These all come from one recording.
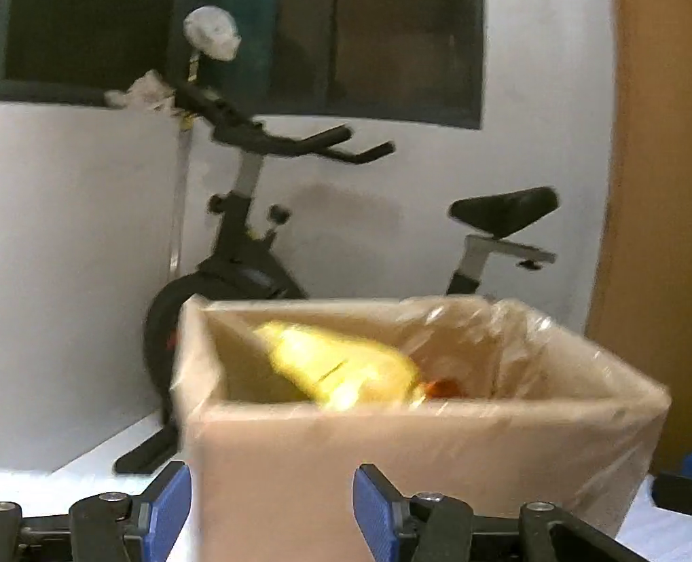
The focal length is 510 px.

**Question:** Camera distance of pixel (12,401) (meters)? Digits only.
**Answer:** 0.995

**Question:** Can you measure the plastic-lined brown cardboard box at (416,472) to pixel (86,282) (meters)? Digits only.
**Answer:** 1.215

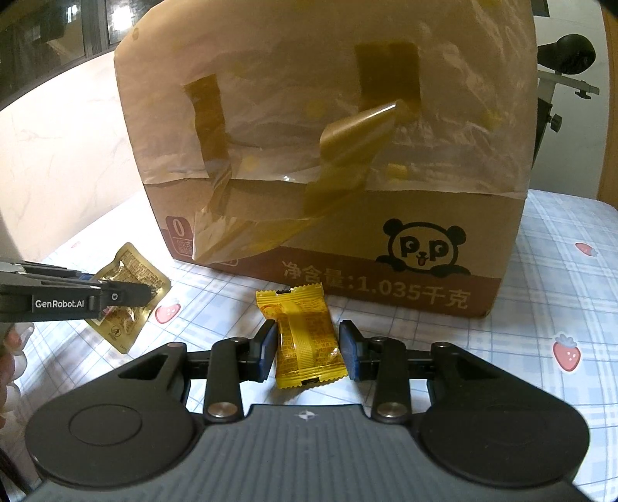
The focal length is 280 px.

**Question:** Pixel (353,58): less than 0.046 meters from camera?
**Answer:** Nope.

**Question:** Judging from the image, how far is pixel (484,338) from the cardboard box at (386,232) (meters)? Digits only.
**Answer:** 0.093

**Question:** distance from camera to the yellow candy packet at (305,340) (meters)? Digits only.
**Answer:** 0.139

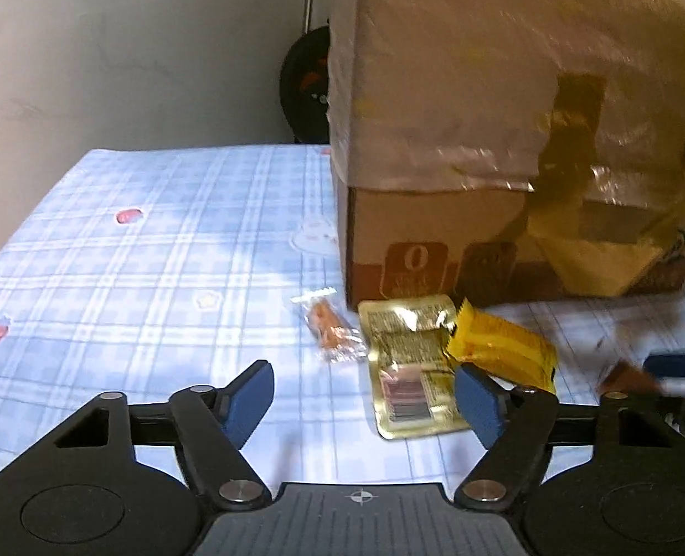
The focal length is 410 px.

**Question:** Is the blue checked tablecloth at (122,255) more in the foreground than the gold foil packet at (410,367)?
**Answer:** Nope.

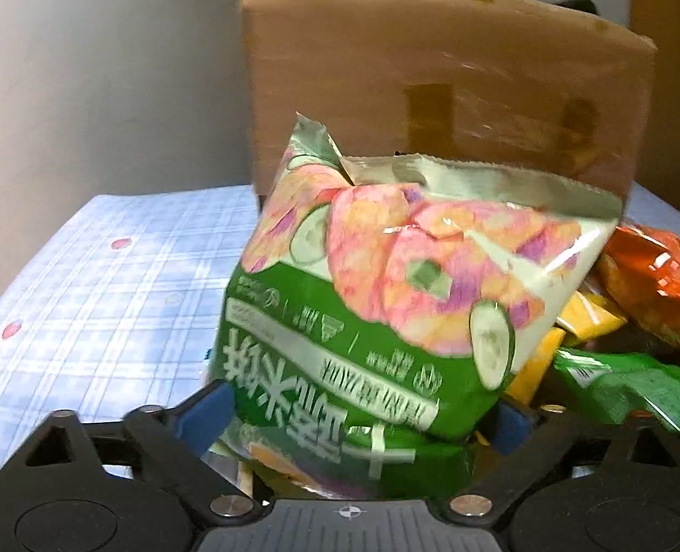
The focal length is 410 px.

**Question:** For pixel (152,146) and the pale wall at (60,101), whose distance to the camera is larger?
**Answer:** pixel (152,146)

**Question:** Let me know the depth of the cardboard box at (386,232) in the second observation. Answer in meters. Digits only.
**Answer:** 0.159

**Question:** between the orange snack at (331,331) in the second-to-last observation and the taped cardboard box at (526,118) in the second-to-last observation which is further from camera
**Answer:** orange snack

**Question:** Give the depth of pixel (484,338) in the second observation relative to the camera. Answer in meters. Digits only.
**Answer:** 0.151

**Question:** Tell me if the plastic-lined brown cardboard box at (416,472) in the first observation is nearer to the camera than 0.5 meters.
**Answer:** Yep.

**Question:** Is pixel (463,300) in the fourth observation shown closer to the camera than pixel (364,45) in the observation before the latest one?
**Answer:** Yep.

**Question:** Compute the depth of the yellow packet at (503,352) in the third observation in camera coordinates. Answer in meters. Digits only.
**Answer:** 0.211

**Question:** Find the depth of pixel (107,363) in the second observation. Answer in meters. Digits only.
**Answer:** 0.168

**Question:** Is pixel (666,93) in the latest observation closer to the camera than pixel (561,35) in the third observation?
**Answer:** Nope.

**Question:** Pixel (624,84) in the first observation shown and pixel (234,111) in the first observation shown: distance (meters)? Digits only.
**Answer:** 0.921

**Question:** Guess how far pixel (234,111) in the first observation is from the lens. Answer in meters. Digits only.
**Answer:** 1.232

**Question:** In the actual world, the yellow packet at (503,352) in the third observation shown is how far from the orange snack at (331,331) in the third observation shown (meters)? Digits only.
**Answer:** 0.096

